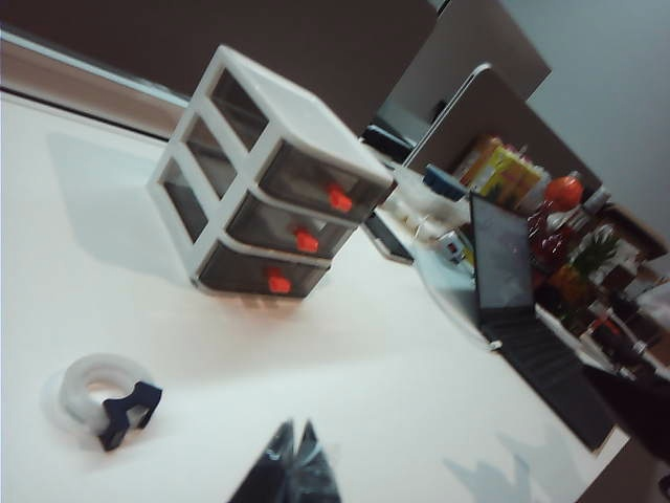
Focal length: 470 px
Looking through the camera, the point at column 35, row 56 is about 0.552m away.
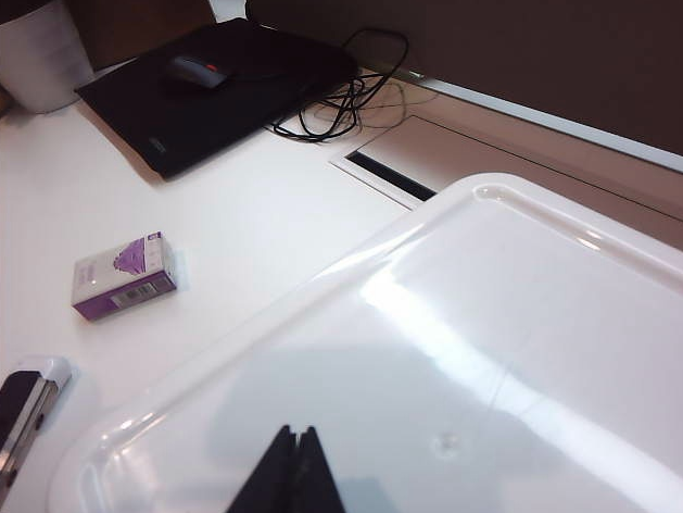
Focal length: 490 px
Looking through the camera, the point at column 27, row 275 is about 0.470m away.
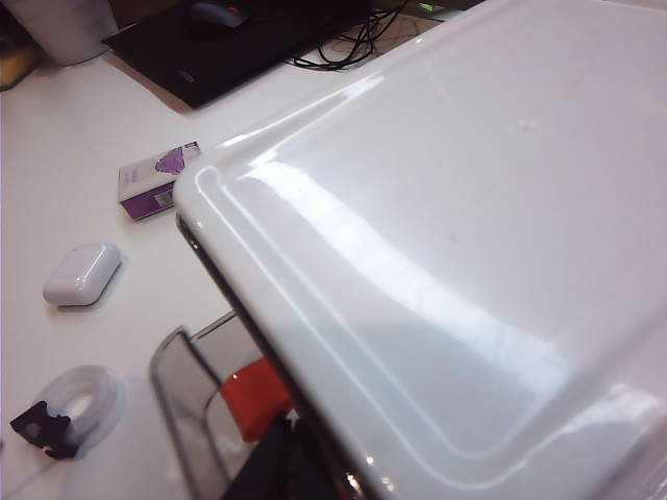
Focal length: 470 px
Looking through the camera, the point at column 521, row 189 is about 0.105m away.
